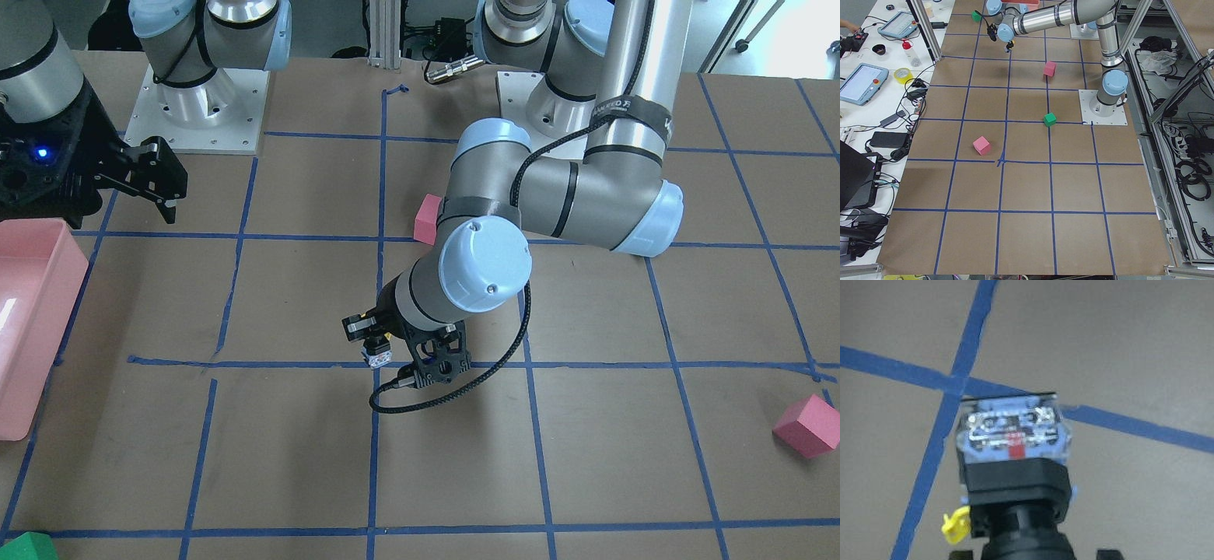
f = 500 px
> Which is closer: the button at <1018, 499>, the spot at pixel <944, 349>? Answer in a sentence.
Between the button at <1018, 499> and the spot at pixel <944, 349>, the one that comes first in depth is the button at <1018, 499>.
> The button at <1018, 499> to the spot at pixel <844, 469>, how far? (Unit: metres) Answer in a sentence.
The straight-line distance between the button at <1018, 499> and the spot at pixel <844, 469> is 0.141 m.
> Which is closer to where the photo was taken from, the spot at pixel <844, 469> or the spot at pixel <1160, 465>? Answer in a sentence.
Looking at the spot at pixel <844, 469> and the spot at pixel <1160, 465>, the camera sits closer to the spot at pixel <844, 469>.
> Give the 3D distance separating the spot at pixel <1160, 465> and the spot at pixel <944, 349>. (Unit: metres) Reply in plain English.
Straight-line distance, the spot at pixel <1160, 465> to the spot at pixel <944, 349>: 0.155 m.
> What depth does the camera see the spot at pixel <893, 455> at? (Unit: metres) Answer in a sentence.
The z-distance from the camera to the spot at pixel <893, 455> is 0.259 m.
